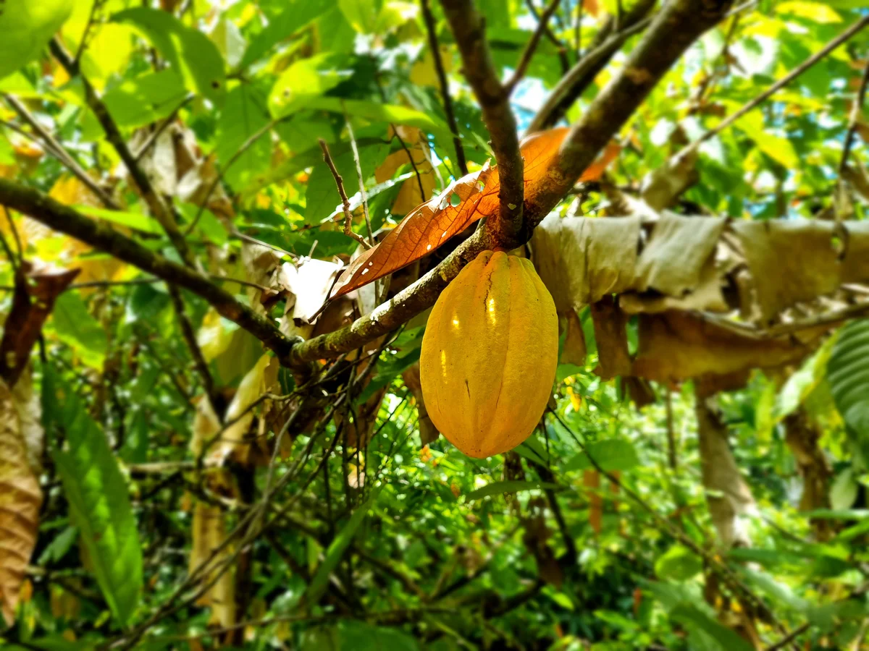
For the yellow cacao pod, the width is 11.1 cm.
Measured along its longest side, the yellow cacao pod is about 16.9 cm.
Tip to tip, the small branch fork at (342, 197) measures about 9.8 cm.
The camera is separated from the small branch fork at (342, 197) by 66.9 cm.
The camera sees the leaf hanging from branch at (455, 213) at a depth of 65.8 cm.
